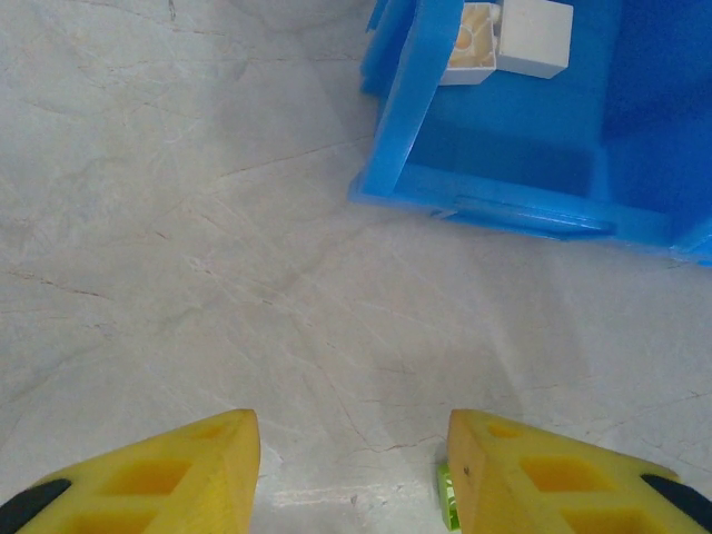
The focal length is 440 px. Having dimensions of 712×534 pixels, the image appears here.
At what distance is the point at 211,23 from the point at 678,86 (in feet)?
0.732

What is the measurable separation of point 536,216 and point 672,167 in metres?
0.077

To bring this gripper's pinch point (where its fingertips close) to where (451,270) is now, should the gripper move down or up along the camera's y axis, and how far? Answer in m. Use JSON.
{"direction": "up", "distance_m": 0.034}

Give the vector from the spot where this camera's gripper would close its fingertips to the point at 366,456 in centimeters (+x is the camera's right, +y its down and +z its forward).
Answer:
(0.8, 6.3, 13.5)

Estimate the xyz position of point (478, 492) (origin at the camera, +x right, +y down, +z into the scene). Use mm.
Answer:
(22, 38, 74)

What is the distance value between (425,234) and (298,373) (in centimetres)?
9.7

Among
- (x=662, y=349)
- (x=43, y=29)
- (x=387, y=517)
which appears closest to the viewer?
(x=43, y=29)

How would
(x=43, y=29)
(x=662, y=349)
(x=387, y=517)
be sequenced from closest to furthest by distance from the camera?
(x=43, y=29)
(x=387, y=517)
(x=662, y=349)

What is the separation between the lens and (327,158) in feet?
0.723

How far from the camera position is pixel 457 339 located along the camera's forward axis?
235mm

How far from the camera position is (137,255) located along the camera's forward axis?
20.6 centimetres

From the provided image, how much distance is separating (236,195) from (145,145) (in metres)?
0.048

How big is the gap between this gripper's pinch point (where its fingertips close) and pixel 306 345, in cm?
13.0

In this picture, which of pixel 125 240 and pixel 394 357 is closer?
pixel 125 240

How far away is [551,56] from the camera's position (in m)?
0.218

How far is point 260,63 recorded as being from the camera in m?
0.213

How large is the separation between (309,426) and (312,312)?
59 mm

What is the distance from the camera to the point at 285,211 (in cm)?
21.8

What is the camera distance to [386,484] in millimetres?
230

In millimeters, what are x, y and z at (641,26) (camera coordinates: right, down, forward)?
(153, -127, 226)

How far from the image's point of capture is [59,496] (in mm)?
59

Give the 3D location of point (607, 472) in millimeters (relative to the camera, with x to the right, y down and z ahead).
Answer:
(38, 30, 64)

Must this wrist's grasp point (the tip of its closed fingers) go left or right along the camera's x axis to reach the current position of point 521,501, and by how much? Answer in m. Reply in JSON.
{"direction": "right", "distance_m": 0.022}

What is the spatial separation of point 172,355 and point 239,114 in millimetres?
122

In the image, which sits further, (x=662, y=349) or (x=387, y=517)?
(x=662, y=349)

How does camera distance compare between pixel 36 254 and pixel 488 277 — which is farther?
pixel 488 277

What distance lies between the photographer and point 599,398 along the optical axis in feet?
0.822
